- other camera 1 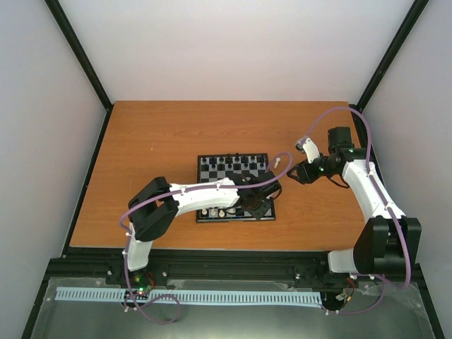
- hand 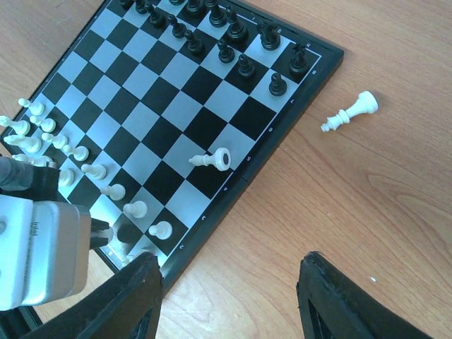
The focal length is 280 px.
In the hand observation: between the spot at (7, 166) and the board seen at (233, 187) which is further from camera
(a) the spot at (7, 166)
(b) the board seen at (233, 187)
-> (b)
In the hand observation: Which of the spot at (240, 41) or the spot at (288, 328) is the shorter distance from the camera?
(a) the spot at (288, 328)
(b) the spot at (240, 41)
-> (a)
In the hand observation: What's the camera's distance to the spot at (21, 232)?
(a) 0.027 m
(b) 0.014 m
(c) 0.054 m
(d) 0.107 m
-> (d)
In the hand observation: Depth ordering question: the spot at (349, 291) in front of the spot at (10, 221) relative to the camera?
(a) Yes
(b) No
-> (a)
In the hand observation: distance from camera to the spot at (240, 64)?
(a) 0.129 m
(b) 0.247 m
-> (b)
